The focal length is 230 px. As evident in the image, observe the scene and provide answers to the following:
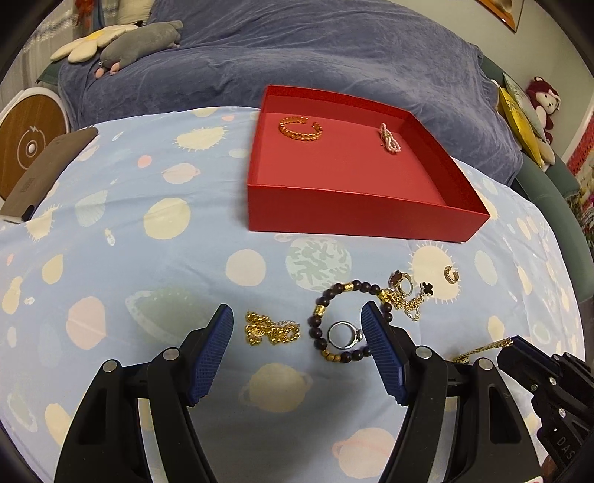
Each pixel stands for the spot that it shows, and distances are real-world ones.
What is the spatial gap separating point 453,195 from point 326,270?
20.0 centimetres

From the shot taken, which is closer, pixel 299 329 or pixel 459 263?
pixel 299 329

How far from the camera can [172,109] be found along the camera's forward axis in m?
0.609

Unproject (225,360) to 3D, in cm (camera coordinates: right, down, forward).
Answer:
(-4.6, 6.9, 12.8)

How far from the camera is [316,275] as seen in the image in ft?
0.560

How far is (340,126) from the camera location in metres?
0.315

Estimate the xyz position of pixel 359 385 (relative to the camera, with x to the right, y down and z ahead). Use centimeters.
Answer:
(4.1, 9.1, 13.1)

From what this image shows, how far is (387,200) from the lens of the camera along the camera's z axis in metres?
0.160

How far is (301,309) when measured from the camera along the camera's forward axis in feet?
0.509

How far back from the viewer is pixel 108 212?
166mm

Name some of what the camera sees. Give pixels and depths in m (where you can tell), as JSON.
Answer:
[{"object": "gold bangle", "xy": [300, 128]}, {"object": "gold ear hoop", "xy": [451, 275]}, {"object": "dark bead bracelet", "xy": [336, 319]}, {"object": "blue-covered sofa", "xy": [297, 55], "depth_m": 0.610}, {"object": "red box", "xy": [356, 213], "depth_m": 0.172}, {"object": "dark flat case", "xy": [48, 171]}]

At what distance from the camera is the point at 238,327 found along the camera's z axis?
0.141m

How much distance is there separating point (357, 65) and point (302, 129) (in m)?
0.685

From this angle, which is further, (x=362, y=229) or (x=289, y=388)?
(x=362, y=229)

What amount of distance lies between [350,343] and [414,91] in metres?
0.934

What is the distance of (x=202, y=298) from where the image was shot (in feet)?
0.481

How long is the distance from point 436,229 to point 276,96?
284mm

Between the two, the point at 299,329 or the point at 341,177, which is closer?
the point at 299,329
